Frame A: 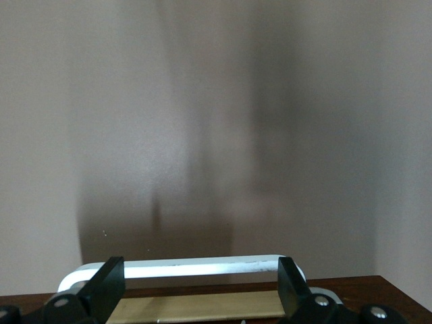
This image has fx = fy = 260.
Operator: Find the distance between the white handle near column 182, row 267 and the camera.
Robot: about 6.9 inches
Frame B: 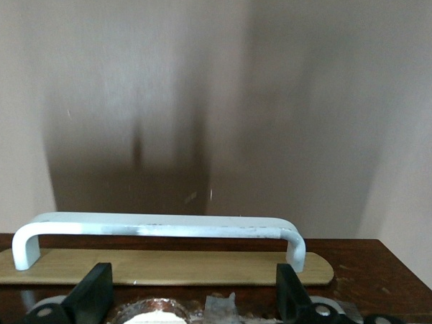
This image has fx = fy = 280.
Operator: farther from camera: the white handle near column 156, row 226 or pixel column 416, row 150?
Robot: pixel column 416, row 150
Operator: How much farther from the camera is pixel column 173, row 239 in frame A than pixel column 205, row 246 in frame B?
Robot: 4.5 inches
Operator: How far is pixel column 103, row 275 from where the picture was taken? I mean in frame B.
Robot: about 5.4 inches
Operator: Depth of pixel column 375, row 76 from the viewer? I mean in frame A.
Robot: about 11.7 inches
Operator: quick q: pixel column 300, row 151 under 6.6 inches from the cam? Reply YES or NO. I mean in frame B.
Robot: NO
